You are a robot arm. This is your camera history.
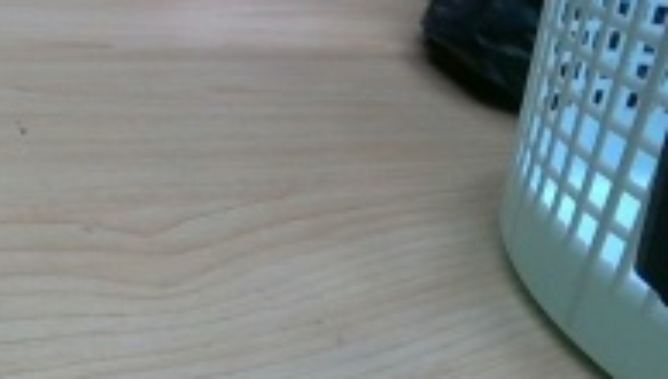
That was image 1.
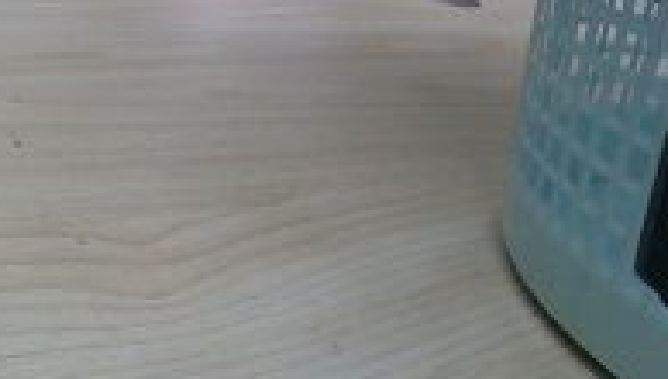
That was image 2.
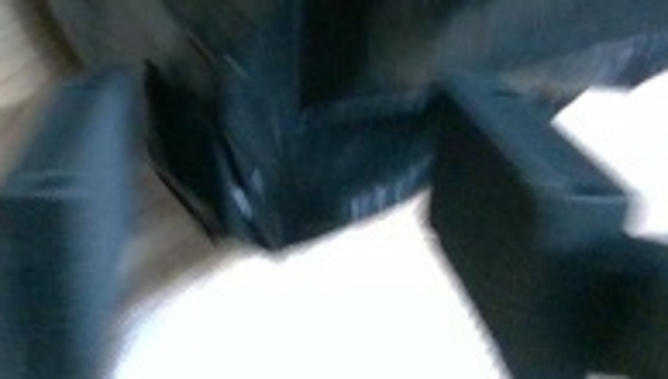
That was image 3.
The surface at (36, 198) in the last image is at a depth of 6.6 centimetres.
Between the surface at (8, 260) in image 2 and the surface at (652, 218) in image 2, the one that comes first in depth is the surface at (652, 218) in image 2.
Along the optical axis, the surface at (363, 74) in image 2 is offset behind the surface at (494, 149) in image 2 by 5.5 centimetres.
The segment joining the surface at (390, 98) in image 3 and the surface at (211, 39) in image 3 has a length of 3.2 centimetres.
